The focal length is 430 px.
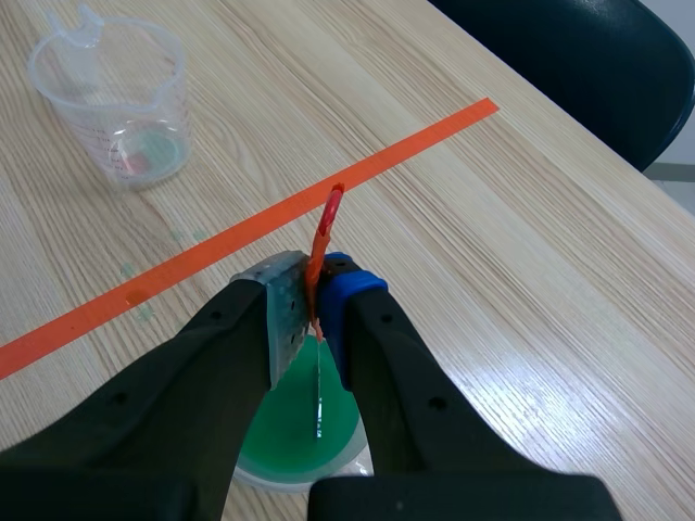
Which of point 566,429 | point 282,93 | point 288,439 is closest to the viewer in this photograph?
point 288,439

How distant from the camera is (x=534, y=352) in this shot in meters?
0.31

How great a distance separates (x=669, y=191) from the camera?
141.4cm

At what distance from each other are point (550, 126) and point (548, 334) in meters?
0.23

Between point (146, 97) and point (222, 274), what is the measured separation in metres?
0.19

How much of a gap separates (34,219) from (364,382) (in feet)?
1.04

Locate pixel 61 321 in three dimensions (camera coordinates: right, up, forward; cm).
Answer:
(-18.9, -4.1, 27.1)

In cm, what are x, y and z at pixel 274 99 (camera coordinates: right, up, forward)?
(-7.4, 14.8, 39.5)

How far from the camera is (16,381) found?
25.1cm

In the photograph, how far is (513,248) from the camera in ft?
1.15

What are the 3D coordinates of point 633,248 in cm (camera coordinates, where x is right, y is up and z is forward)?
(24.6, 0.9, 36.9)

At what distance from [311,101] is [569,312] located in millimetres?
290

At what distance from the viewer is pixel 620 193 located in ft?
1.31

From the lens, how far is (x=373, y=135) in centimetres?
39.0

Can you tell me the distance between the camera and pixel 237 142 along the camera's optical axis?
36.4 centimetres

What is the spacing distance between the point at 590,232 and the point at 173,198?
351mm

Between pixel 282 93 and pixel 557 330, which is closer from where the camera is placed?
pixel 557 330

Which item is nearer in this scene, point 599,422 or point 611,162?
point 599,422

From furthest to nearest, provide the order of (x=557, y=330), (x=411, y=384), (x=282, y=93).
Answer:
(x=282, y=93) > (x=557, y=330) > (x=411, y=384)

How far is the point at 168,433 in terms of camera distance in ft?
0.22

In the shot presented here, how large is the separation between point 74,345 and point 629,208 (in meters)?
0.46

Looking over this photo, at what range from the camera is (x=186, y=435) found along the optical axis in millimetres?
72
